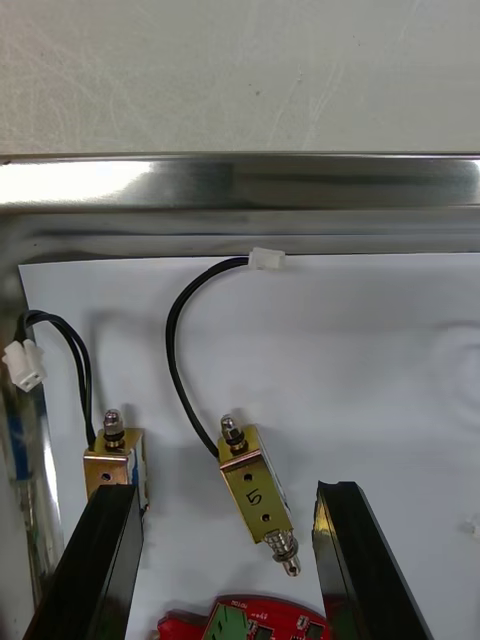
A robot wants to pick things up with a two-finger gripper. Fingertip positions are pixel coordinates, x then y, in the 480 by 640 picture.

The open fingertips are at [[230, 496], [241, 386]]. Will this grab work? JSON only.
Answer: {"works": false, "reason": "finger_hits_object"}

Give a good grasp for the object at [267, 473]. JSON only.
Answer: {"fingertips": [[211, 519], [313, 478]]}

